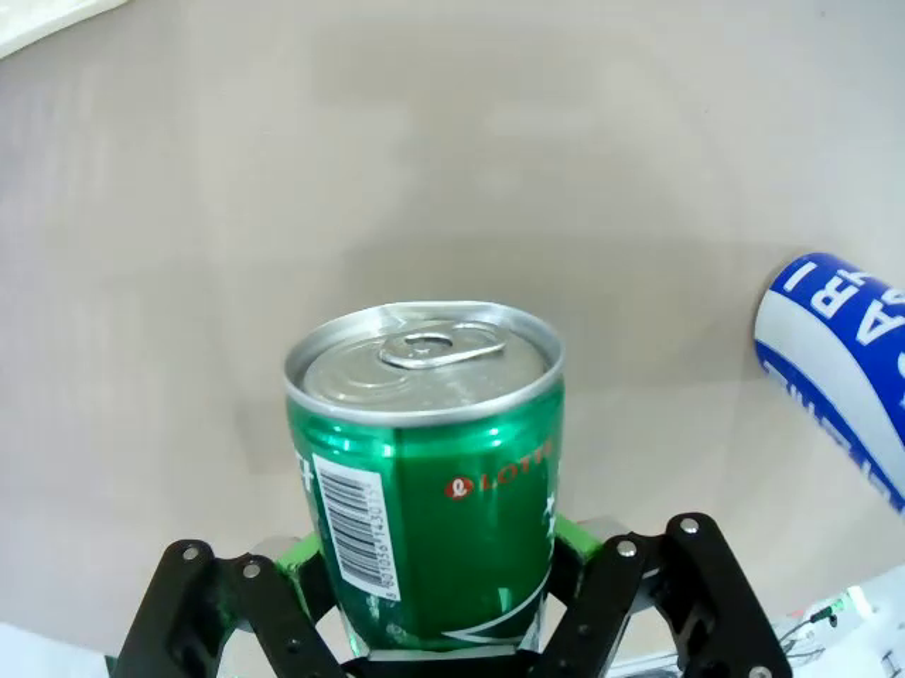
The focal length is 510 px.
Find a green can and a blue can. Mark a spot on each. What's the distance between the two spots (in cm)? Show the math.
Green can: at (426, 403), depth ≈ 7.8 cm
Blue can: at (830, 324), depth ≈ 12.0 cm
Difference across the image ≈ 11.5 cm
Depth difference = 12.0 - 7.8 = 4.2 cm
Straight-line distance = sqrt(difference across the image^2 + depth difference^2) = sqrt(11.5^2 + 4.2^2) = 12.2 cm
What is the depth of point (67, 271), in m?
0.140
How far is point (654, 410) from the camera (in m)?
0.175
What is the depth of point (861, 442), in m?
0.104
